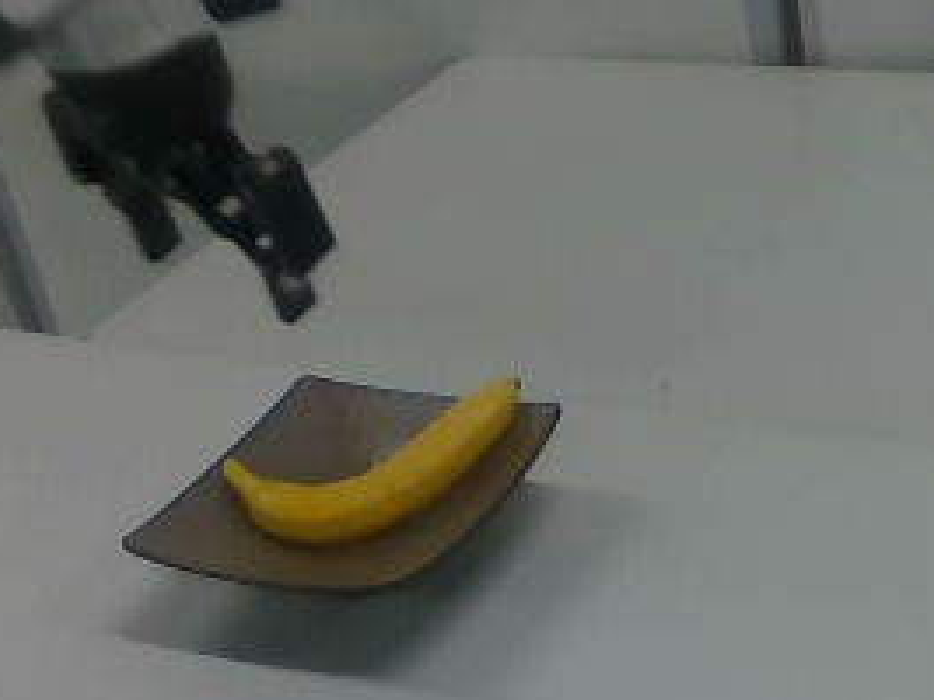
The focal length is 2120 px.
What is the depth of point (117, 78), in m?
0.918
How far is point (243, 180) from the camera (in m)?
0.954
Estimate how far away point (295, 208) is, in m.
0.976
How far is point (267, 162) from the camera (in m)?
0.960
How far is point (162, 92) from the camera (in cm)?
93.0
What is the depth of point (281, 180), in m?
0.965
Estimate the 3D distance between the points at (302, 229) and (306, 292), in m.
0.040
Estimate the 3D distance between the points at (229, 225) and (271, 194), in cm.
4.0
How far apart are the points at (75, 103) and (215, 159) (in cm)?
6.5
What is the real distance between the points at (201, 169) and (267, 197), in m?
0.038
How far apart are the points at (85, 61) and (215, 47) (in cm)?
6.7
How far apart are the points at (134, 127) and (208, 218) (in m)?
0.064
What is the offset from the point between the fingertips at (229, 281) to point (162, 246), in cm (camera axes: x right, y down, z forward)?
-3.7, -1.9, 1.3
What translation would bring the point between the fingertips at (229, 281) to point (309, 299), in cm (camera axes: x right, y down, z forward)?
4.7, 1.2, -3.0
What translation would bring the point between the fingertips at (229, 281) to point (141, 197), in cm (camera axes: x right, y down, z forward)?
-4.1, -4.0, -1.1
